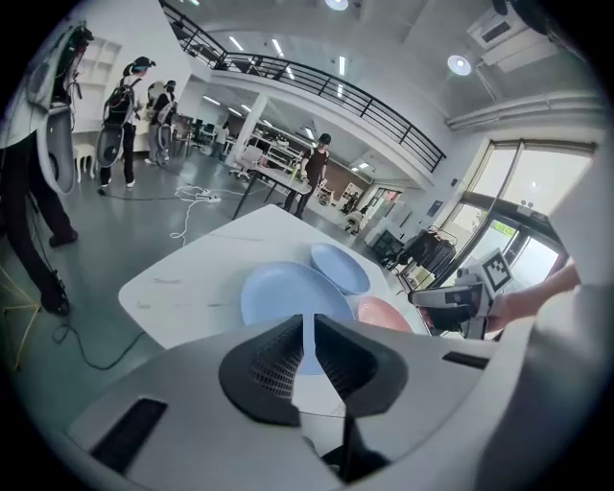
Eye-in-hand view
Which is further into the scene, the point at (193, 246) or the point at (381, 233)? point at (381, 233)
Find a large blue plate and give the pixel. (283, 292)
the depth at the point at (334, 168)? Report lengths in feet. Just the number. 17.3
